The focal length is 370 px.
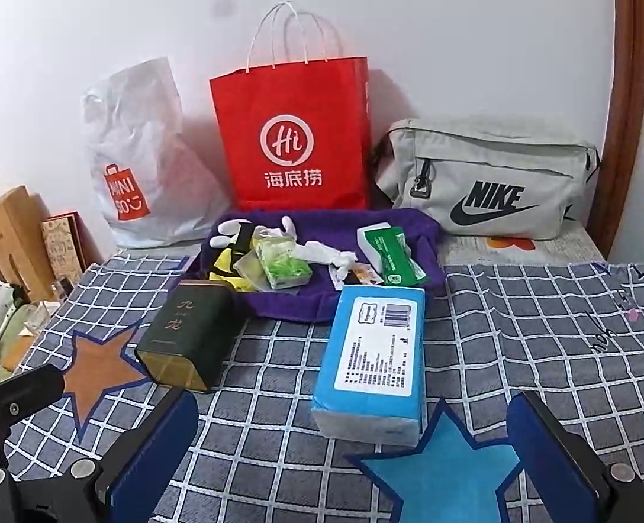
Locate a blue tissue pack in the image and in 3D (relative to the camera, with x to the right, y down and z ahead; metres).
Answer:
(373, 358), at (0.044, 0.084, 0.308)

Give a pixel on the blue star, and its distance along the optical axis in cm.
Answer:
(449, 487), 24.5 cm

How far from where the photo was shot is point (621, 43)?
404 millimetres

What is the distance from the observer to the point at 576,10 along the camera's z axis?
16.42 inches

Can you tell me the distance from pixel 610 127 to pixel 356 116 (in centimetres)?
51.0

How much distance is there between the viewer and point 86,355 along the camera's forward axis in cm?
42.1

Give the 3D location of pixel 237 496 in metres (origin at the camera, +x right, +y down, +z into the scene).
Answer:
(-0.078, 0.202, 0.264)

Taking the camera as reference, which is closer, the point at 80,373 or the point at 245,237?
the point at 80,373

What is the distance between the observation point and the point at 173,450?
0.088 meters

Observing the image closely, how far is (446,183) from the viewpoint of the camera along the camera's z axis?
1.714 feet

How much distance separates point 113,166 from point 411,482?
59.7 centimetres

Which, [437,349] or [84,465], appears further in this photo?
[437,349]

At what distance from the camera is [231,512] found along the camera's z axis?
0.826 ft

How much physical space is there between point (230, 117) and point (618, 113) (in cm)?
70.3

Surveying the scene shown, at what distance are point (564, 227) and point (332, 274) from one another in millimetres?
443

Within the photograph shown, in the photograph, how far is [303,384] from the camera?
361mm

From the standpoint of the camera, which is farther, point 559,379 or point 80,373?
point 80,373

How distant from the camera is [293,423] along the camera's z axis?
0.324 m

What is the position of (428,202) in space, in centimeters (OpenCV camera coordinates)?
(16.3, -9.3, 54.4)
